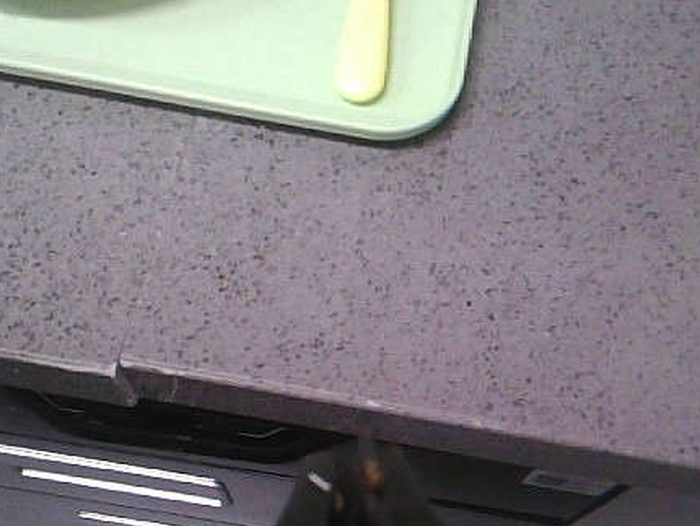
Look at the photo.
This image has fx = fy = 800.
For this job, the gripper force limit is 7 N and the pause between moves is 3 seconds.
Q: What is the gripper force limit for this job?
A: The gripper force limit is 7 N.
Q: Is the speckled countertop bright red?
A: No, the countertop is a greyish purple with dark specks.
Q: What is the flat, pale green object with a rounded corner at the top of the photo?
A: It looks like a tray.
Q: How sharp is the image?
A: Slightly soft and grainy.
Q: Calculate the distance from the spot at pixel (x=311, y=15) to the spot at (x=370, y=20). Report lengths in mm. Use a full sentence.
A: The actual distance between the spot at pixel (x=311, y=15) and the spot at (x=370, y=20) is close to 28 mm.
